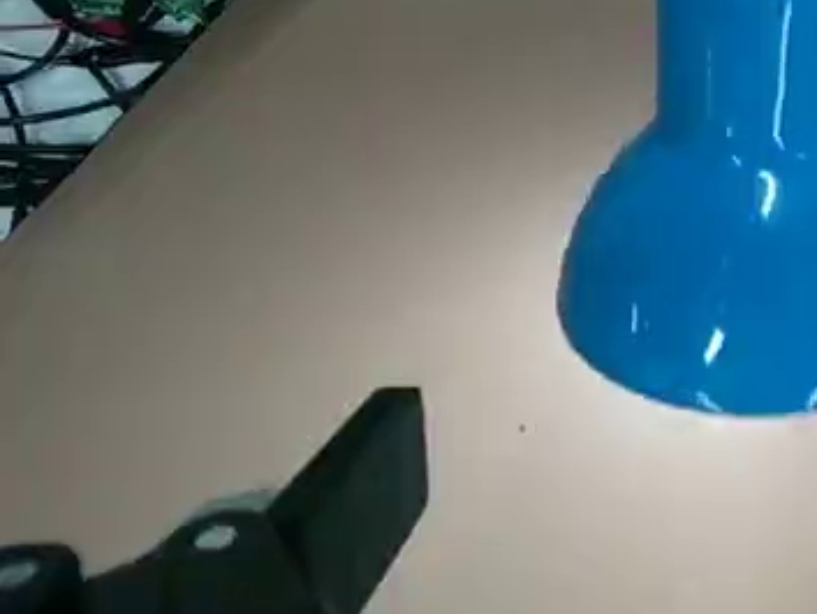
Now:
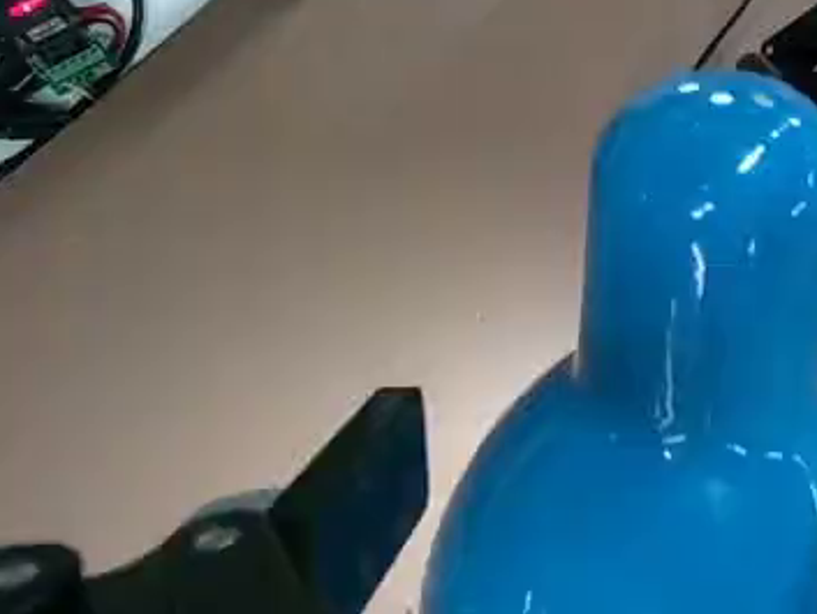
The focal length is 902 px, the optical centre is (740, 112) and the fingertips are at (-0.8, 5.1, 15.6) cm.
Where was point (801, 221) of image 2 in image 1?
out of view
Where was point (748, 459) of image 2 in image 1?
[790, 164]
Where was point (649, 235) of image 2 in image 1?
[703, 1]
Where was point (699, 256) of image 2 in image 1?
[742, 12]
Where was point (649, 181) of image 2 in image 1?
out of view
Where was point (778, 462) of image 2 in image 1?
[812, 166]
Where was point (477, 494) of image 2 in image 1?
[591, 225]
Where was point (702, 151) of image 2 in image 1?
out of view
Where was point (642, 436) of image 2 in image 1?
[709, 151]
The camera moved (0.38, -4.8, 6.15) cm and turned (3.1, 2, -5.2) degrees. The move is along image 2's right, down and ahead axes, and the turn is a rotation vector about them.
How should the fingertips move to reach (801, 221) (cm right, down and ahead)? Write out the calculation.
In image 1: out of view, so can't triangulate
Depth by eye ≈ 16.9 cm
Right of the camera = (x - centre x) * depth / focal length = (801 - 740) * 16.9 / 902 = 1.1 cm
Down from the camera = (y - centre y) * depth / focal length = (221 - 112) * 16.9 / 902 = 2.0 cm
From the fingertips = (right, down, depth) - fingertips = (1.1, 2.0, 16.9) - (-0.8, 5.1, 15.6) = (1.9, -3.1, 1.3) cm
Would closing now pinch that exact spot? no
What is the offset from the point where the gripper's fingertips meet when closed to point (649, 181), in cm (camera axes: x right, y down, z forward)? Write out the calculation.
In image 1: out of view, so can't triangulate
Depth by eye ≈ 16.6 cm
Right of the camera = (x - centre x) * depth / focal length = (649 - 740) * 16.6 / 902 = -1.7 cm
Down from the camera = (y - centre y) * depth / focal length = (181 - 112) * 16.6 / 902 = 1.3 cm
From the fingertips = (right, down, depth) - fingertips = (-1.7, 1.3, 16.6) - (-0.8, 5.1, 15.6) = (-0.9, -3.8, 1.0) cm
Would closing now pinch that exact spot? no
